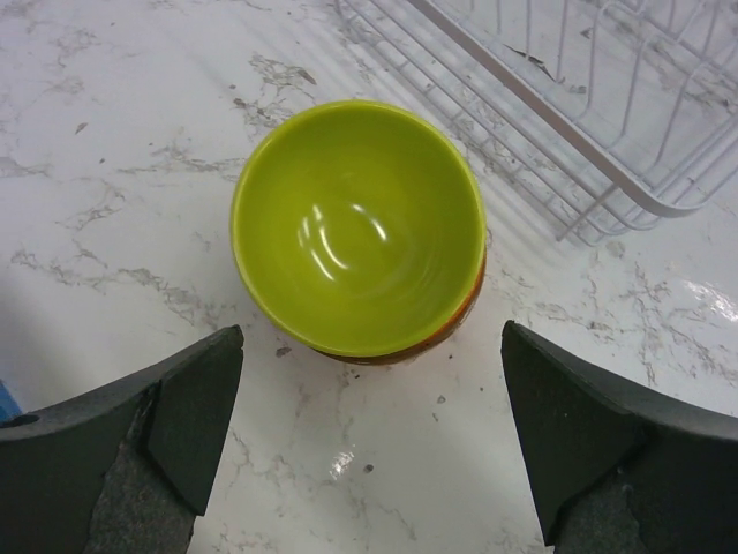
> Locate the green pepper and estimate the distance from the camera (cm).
No green pepper in view, so I can't say.
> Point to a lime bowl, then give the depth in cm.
(358, 225), 23.1 cm
